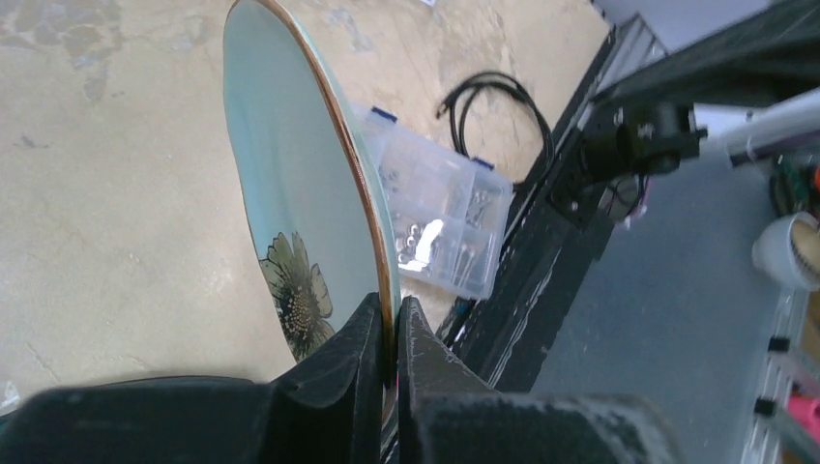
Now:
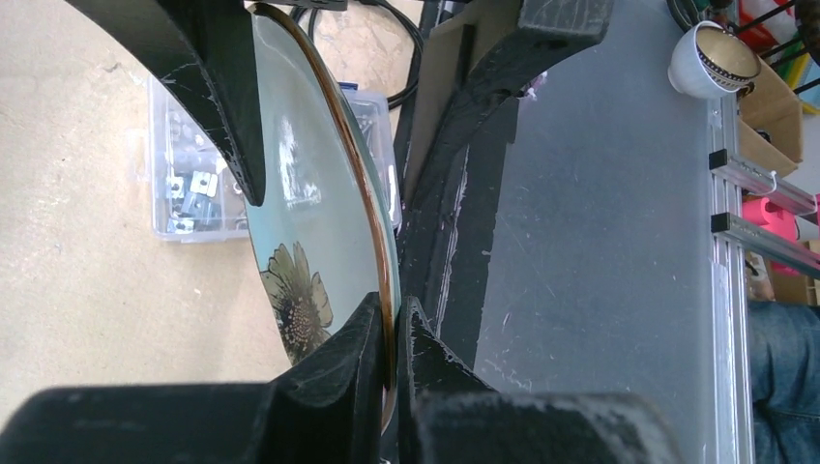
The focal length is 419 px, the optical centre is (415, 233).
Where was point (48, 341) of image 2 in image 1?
[179, 284]
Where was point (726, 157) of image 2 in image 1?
[787, 347]
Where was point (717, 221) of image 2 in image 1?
[762, 406]
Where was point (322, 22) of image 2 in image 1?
[477, 102]
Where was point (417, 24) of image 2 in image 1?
[551, 129]
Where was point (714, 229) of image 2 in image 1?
[756, 411]
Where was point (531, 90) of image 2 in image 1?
[627, 219]
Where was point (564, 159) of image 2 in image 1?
[637, 291]
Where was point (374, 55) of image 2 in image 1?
[508, 143]
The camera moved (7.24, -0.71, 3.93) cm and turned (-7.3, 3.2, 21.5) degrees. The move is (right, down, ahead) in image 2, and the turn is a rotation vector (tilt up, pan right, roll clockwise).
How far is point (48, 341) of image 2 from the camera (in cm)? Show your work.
In image 1: (179, 284)
Lens distortion: small
Without the rotation = (179, 284) rotated by (7.3, -3.2, -21.5) degrees = (179, 320)
Disparity in x = 179 - 48 = 131 px
Pixels from centre = 179 - 415 = -236 px
Depth = (focal length * move right - pixels from centre * move ahead) / disparity = (419 * 7.24 - (-236) * 3.93) / 131 = (3033.56 - (-927.48)) / 131 = 3961.04 / 131 = 30.2 cm
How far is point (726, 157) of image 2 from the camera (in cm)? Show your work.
In image 1: (787, 347)
Lens distortion: small
Without the rotation = (787, 347) rotated by (7.3, -3.2, -21.5) degrees = (751, 157)
Disparity in x = 751 - 726 = 25 px
Pixels from centre = 751 - 415 = 336 px
Depth = (focal length * move right - pixels from centre * move ahead) / disparity = (419 * 7.24 - 336 * 3.93) / 25 = (3033.56 - 1320.48) / 25 = 1713.08 / 25 = 68.5 cm
